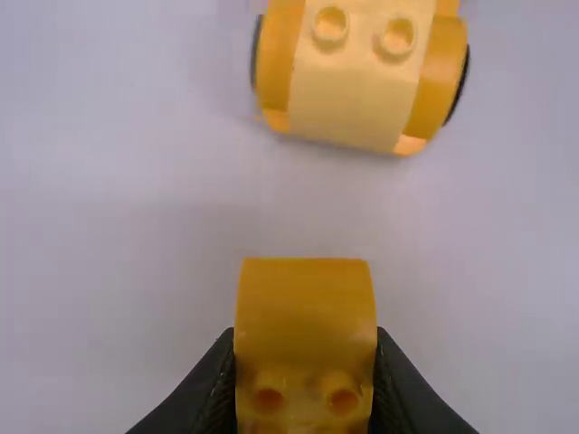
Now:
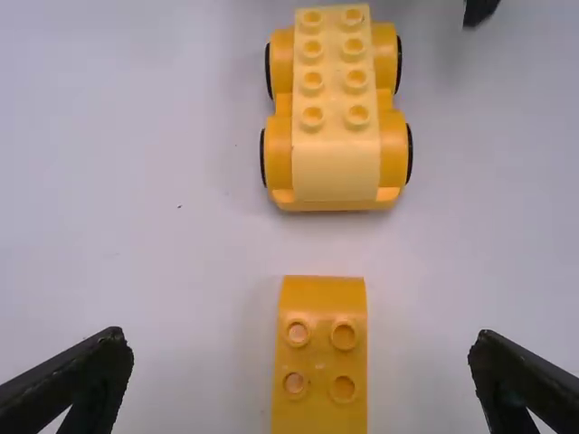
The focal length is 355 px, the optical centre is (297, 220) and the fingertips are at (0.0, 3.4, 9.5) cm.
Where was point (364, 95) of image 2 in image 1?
[415, 0]
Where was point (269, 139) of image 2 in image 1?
[266, 37]
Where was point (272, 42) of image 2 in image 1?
out of view
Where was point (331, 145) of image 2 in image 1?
[349, 74]
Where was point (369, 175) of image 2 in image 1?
[392, 122]
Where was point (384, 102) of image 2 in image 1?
[446, 5]
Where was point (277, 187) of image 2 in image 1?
[268, 107]
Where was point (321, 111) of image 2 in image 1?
[345, 19]
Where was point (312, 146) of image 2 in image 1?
[322, 69]
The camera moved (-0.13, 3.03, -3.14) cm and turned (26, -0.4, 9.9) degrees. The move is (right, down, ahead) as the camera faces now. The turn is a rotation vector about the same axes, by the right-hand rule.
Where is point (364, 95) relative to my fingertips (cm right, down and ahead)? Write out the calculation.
In image 1: (415, 0)
Lens distortion: small
With the camera's turn undone = (415, 0) rotated by (-26, 0.4, -9.9) degrees = (378, 169)
Parallax in y = 169 − 95 = 74 px
Pixels from centre = 169 − 220 = -51 px
Depth = (focal length × move down − pixels from centre × move ahead) ÷ parallax = (355 × 3.03 − (-51) × (-3.14)) ÷ 74 = (1075.65 − 160.14) ÷ 74 = 915.51 ÷ 74 = 12.4 cm
Right of the camera = (x − centre x) × depth ÷ focal length = (364 − 297) × 12.4 ÷ 355 = 2.3 cm
Down from the camera = (y − centre y) × depth ÷ focal length = (95 − 220) × 12.4 ÷ 355 = -4.4 cm
Offset = (right, down, depth) − fingertips = (2.3, -4.4, 12.4) − (0.0, 3.4, 9.5) = (2.3, -7.8, 2.9) cm
Would closing now pinch that exact spot? no
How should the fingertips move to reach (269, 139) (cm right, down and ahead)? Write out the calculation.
In image 1: (266, 37)
Lens distortion: small
With the camera's turn undone = (266, 37) rotated by (-26, 0.4, -9.9) degrees = (257, 218)
Parallax in y = 218 − 139 = 79 px
Pixels from centre = 218 − 220 = -2 px
Depth = (focal length × move down − pixels from centre × move ahead) ÷ parallax = (355 × 3.03 − (-2) × (-3.14)) ÷ 79 = (1075.65 − 6.28) ÷ 79 = 1069.37 ÷ 79 = 13.5 cm
Right of the camera = (x − centre x) × depth ÷ focal length = (269 − 297) × 13.5 ÷ 355 = -1.1 cm
Down from the camera = (y − centre y) × depth ÷ focal length = (139 − 220) × 13.5 ÷ 355 = -3.1 cm
Offset = (right, down, depth) − fingertips = (-1.1, -3.1, 13.5) − (0.0, 3.4, 9.5) = (-1.1, -6.5, 4.0) cm
Would closing now pinch that exact spot? no
